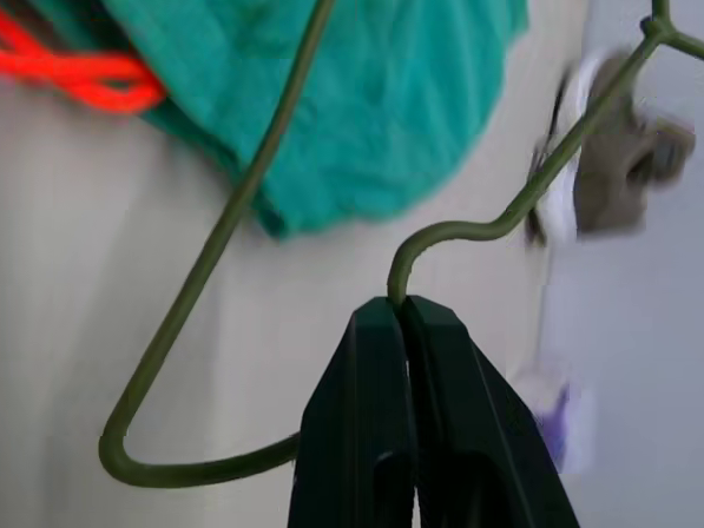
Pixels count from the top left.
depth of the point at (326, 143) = 18.6 cm
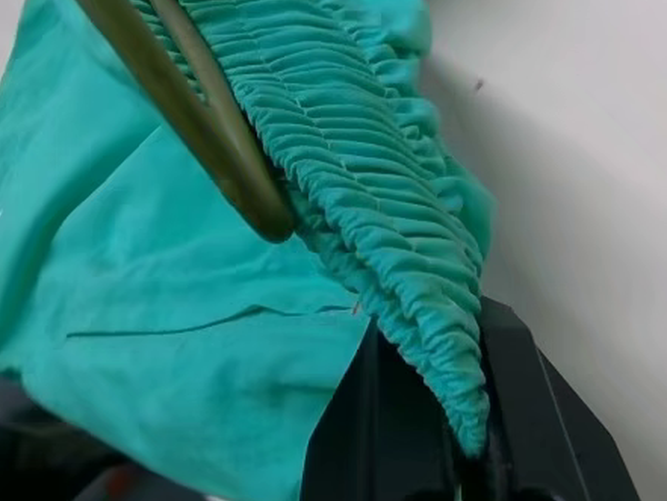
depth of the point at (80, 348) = 15.9 cm
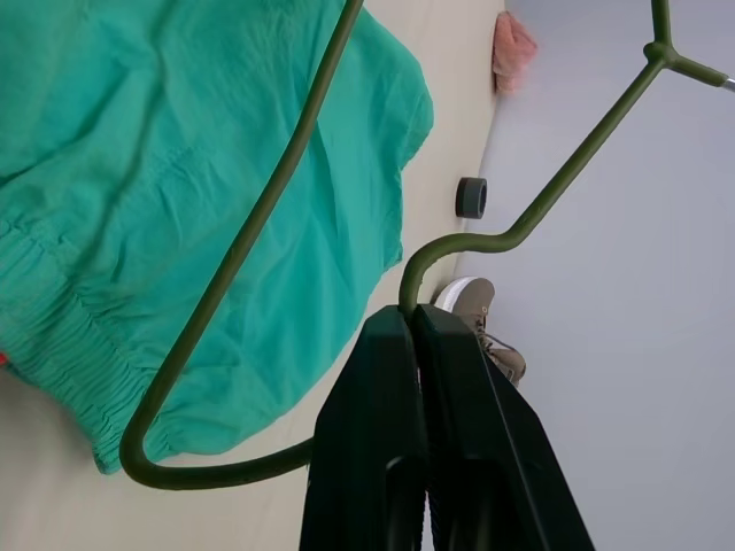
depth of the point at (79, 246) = 14.7 cm
